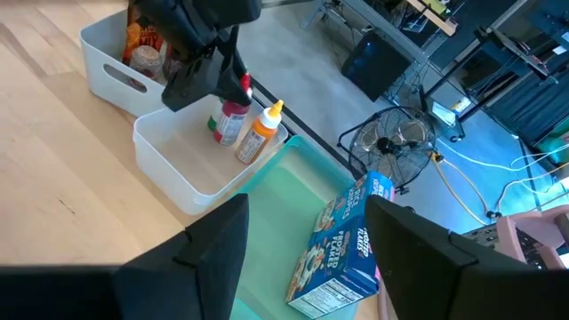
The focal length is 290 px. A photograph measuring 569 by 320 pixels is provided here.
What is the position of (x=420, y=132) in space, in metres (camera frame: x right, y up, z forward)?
(0.766, 0.145, 1.603)

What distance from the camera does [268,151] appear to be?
0.430 m

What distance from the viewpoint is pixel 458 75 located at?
3.410 m

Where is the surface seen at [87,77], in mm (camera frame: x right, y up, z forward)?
(-259, 106, 379)

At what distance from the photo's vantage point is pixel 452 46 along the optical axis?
10.432 ft

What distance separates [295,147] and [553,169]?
520.7 centimetres

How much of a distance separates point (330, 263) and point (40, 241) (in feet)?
0.935

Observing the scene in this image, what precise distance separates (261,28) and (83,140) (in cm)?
252.1

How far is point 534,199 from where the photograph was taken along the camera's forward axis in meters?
3.206

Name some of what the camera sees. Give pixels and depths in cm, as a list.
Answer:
- bottle [228, 120]: 40.0 cm

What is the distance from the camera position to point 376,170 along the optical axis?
1.725 m

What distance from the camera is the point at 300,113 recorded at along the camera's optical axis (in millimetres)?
2087

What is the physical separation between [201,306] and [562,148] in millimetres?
5485

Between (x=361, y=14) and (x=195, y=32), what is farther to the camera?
(x=361, y=14)

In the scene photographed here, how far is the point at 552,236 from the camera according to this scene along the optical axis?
0.330 meters

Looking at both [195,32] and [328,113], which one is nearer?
[195,32]

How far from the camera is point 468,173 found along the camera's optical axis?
109.65 inches

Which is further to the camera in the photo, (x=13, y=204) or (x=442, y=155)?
(x=442, y=155)
